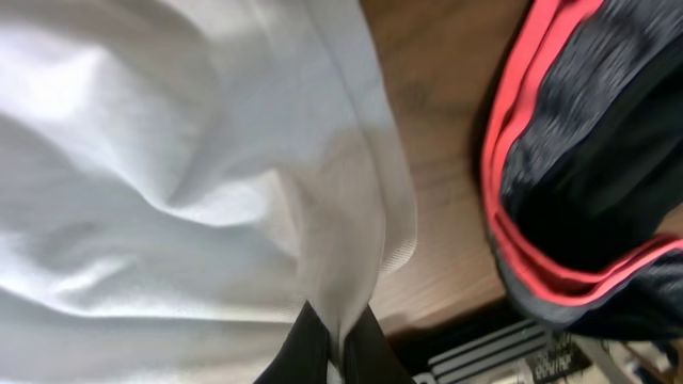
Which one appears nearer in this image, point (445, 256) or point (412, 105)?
point (412, 105)

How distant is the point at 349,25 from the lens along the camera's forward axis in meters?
0.148

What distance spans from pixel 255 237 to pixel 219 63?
0.269 feet

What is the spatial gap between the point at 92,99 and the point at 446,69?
15.7 cm

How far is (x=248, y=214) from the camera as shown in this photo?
16.7 centimetres

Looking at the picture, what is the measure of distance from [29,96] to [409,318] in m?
0.257

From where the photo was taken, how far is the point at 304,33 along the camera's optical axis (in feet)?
0.466

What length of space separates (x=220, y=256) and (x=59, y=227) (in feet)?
0.246

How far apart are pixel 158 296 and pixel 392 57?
166mm

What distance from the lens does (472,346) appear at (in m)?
0.269

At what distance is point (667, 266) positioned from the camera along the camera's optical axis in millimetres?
227

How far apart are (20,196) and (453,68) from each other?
20.9 centimetres

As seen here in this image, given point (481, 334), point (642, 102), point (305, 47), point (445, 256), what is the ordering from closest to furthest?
point (305, 47), point (642, 102), point (445, 256), point (481, 334)

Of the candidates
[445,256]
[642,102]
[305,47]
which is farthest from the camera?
[445,256]

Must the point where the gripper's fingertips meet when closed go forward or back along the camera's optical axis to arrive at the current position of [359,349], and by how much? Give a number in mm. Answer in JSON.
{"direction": "back", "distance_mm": 32}

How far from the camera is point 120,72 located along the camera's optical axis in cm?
13.7

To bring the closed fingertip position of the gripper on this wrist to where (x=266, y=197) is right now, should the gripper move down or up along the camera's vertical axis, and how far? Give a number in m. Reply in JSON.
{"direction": "up", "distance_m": 0.031}

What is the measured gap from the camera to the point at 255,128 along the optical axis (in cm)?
15.4

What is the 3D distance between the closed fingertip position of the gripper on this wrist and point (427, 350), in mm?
215

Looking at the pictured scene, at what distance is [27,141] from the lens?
14.6 cm

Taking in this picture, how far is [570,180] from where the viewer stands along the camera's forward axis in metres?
0.201

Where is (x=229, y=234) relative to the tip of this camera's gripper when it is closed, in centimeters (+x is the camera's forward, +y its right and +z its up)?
(7.7, -5.4, 1.3)

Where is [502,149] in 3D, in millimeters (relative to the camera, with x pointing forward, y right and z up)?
(183, 87, 22)

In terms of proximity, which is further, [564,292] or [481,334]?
[481,334]

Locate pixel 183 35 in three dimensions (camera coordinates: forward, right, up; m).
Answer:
(0.137, -0.062, 0.062)

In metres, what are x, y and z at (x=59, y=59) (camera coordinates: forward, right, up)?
(0.131, -0.107, 0.050)
